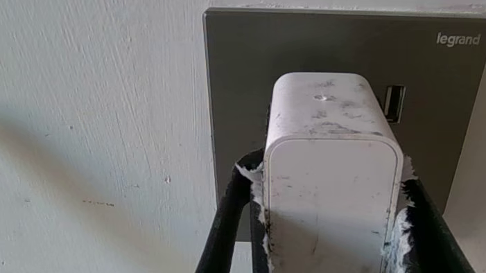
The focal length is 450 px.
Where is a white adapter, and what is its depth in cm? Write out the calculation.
Location: (333, 153)
Edges: (263, 201), (395, 204)
Size in the image = √((395 - 263)² + (204 - 201)²) = 132 px
Real size ≈ 2.9 cm
Distance = focal length · real size / size in the image = 450 · 2.9 / 132 = 9.9 cm
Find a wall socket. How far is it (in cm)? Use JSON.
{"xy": [416, 53], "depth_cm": 14.5}
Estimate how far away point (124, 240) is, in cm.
20.1
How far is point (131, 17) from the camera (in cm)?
15.1
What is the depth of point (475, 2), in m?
0.147
